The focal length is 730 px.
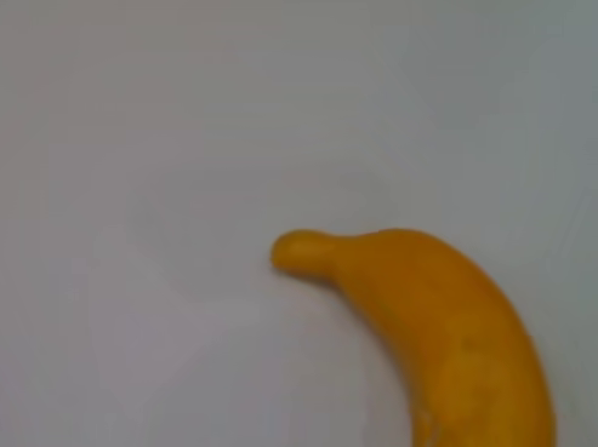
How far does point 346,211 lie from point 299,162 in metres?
0.032

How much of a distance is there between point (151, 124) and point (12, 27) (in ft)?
0.349

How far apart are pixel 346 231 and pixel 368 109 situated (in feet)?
0.224

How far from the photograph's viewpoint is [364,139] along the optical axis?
31.9cm

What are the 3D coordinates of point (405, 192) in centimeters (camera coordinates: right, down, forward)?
(4.4, -1.3, 30.1)

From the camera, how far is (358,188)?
0.303m

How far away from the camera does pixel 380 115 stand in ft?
1.074

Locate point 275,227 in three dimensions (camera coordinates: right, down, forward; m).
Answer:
(-0.009, 0.001, 0.293)

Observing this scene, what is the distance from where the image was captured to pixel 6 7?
386 millimetres

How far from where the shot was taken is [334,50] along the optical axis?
0.353 m

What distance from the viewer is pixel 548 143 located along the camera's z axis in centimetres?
31.5

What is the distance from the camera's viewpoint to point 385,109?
329 millimetres

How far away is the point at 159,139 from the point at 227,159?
0.033m

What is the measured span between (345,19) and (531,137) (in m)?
0.112

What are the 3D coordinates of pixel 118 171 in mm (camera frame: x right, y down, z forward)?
(-77, -22, 315)

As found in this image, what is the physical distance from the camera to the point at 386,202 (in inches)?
11.73

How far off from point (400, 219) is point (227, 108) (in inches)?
3.82

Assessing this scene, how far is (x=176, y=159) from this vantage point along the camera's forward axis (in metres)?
0.317
